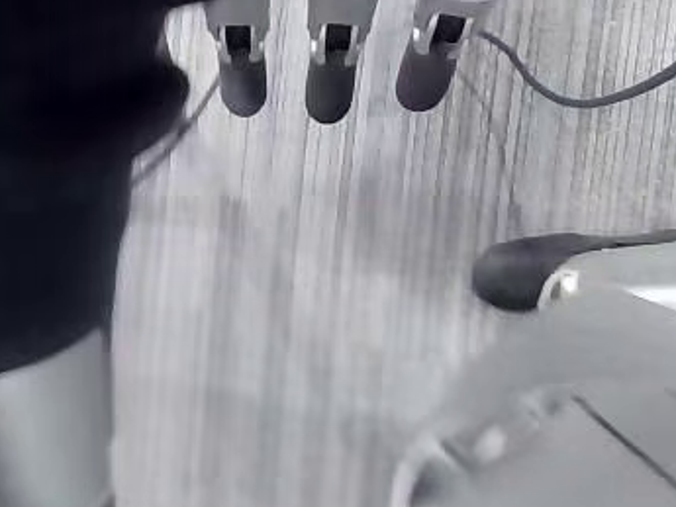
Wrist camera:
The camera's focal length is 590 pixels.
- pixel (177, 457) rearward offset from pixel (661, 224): 138 mm
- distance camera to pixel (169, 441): 704 mm
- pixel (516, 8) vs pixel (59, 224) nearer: Pixel (59, 224)
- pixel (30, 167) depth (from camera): 56 mm
